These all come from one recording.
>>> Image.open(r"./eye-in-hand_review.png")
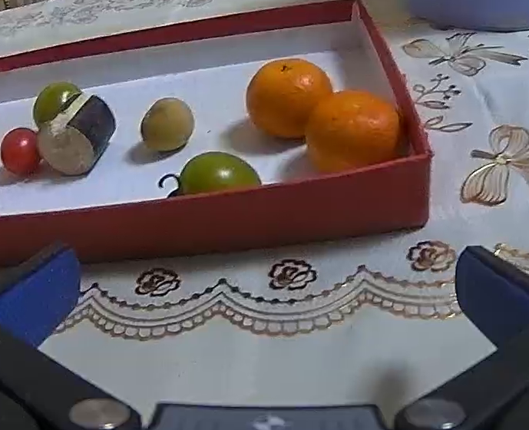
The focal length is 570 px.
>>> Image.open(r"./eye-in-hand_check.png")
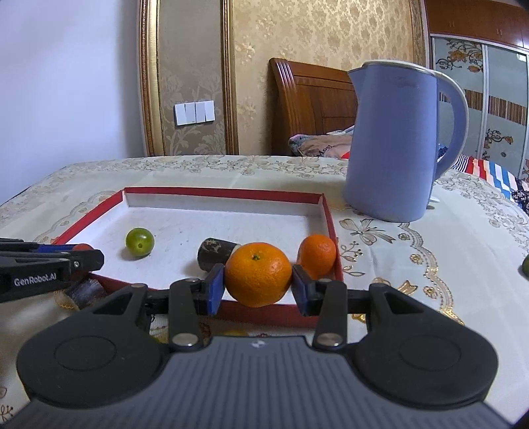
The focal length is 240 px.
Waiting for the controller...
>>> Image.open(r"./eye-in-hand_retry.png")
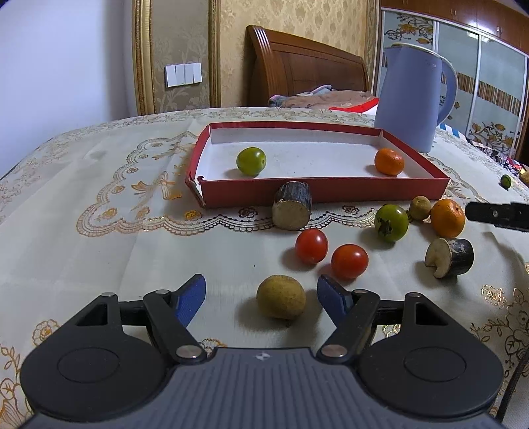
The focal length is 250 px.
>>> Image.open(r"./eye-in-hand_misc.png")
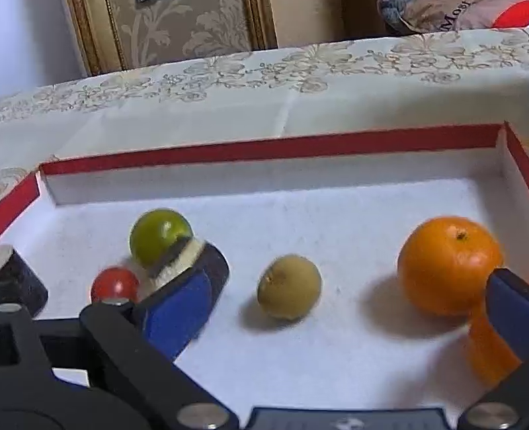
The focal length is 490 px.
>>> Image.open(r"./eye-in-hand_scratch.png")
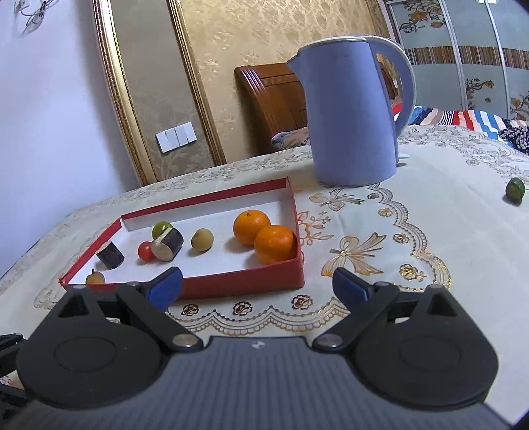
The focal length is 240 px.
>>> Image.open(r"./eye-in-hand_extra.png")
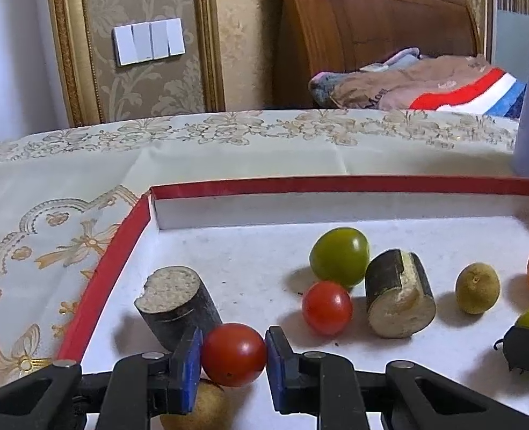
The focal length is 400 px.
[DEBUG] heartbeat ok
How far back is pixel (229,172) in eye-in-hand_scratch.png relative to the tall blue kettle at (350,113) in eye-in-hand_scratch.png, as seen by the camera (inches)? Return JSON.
{"answer_in": 10.9}

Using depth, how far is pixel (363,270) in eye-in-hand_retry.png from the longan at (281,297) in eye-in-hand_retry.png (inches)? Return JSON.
{"answer_in": 2.9}

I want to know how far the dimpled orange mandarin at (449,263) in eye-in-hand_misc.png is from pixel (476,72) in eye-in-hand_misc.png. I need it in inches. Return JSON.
{"answer_in": 11.7}

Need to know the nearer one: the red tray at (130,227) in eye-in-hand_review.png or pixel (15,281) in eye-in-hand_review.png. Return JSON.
{"answer": "pixel (15,281) in eye-in-hand_review.png"}

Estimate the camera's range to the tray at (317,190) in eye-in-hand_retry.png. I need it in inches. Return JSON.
{"answer_in": 9.4}

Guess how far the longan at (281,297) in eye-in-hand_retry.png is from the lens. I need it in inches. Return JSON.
{"answer_in": 5.4}

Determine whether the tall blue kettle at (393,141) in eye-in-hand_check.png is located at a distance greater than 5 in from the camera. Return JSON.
{"answer": true}

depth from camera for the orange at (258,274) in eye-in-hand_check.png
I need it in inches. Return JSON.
{"answer_in": 4.9}

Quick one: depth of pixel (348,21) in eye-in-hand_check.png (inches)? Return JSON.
{"answer_in": 50.6}

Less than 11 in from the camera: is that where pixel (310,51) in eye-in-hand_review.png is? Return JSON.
{"answer": false}

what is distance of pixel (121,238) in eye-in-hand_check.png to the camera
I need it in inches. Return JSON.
{"answer_in": 11.8}

